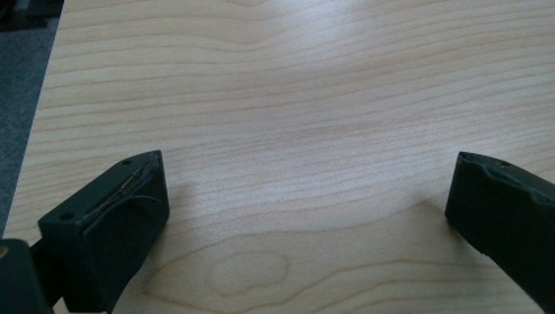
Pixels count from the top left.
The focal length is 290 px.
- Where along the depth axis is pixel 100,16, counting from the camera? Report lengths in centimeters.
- Roughly 13.5 centimeters from the viewpoint.
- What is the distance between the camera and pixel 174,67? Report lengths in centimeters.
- It's roughly 12.2 centimeters from the lens.
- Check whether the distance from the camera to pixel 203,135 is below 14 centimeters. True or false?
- True
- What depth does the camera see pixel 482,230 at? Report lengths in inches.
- 2.8 inches.
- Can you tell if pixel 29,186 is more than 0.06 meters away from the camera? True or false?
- True
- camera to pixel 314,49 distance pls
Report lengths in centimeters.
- Estimated at 12.5 centimeters.
